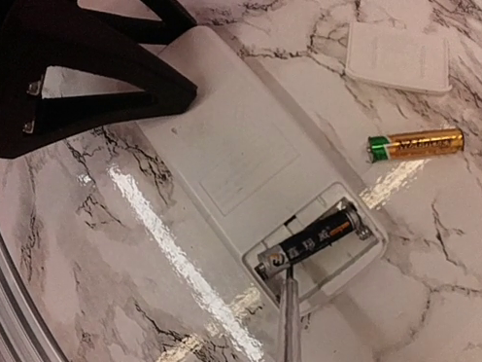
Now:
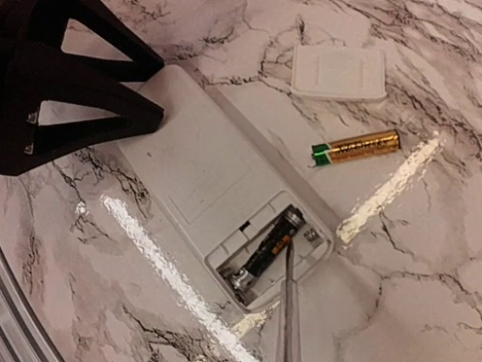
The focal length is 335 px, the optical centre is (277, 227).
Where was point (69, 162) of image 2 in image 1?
[78, 133]
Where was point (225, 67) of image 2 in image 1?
[269, 38]
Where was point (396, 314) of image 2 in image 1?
[442, 330]
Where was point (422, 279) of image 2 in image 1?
[471, 294]
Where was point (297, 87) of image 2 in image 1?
[352, 68]
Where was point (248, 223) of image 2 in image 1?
[294, 217]
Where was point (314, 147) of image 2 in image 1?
[371, 139]
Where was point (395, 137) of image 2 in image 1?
[458, 137]
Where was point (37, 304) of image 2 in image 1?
[36, 292]
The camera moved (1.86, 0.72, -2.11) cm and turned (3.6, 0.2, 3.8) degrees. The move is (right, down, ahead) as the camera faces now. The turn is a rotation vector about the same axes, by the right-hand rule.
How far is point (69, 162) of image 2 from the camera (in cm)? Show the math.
Match in image 1: (78, 133)
Lens distortion: too large to triangulate
Depth ≈ 18.3 cm
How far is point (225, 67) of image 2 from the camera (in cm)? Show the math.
Match in image 1: (269, 38)
Lens distortion: too large to triangulate
Depth ≈ 17.2 cm
